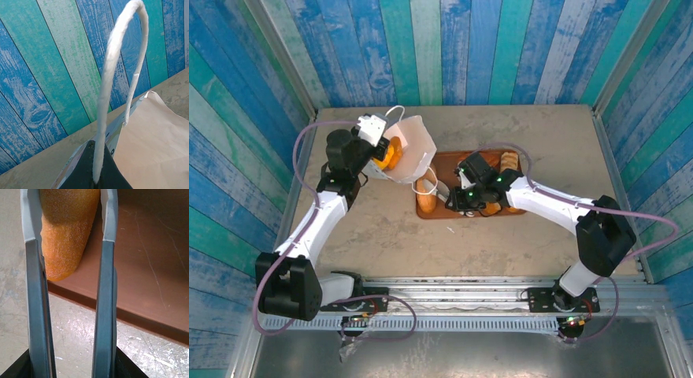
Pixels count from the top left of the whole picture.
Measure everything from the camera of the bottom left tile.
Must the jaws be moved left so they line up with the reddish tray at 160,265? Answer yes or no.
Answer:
no
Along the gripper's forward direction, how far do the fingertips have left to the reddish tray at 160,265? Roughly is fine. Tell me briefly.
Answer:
The reddish tray at 160,265 is 3 inches ahead.
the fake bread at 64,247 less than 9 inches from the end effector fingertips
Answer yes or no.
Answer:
yes
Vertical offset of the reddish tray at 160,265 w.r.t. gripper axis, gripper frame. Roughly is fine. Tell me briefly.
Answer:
About 1 inch up.
